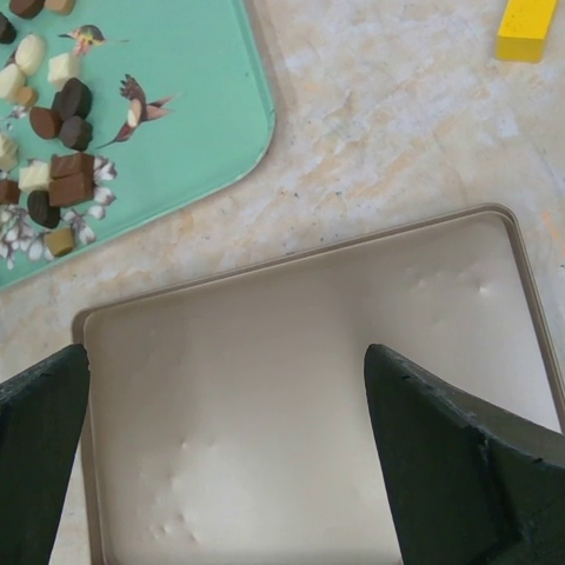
how much to nudge the hand left or right for the tray at (183, 47)
(A) left: 41mm (B) right: 41mm
Answer: A
In which direction and by how much should the end effector translate sideways to align with the chocolate at (44, 212)?
(A) right: 160mm (B) left: 160mm
Answer: B
